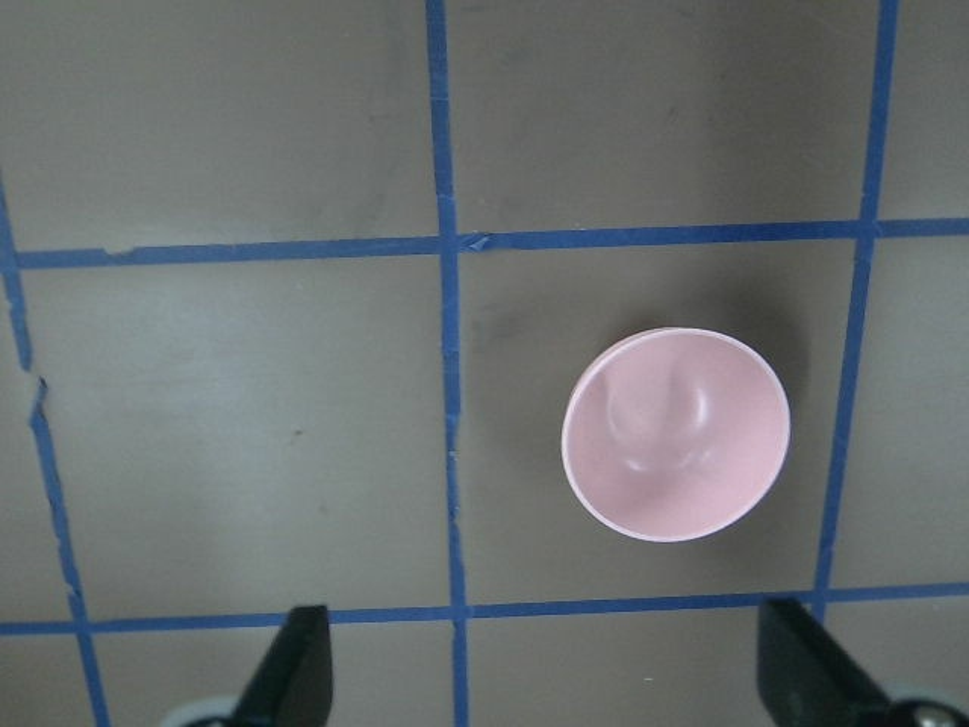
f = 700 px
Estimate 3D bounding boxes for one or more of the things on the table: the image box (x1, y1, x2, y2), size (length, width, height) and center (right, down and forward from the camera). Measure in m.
- pink bowl: [562, 329, 790, 542], [0.117, 0.114, 0.050], [0.101, 0.037, 0.398] m

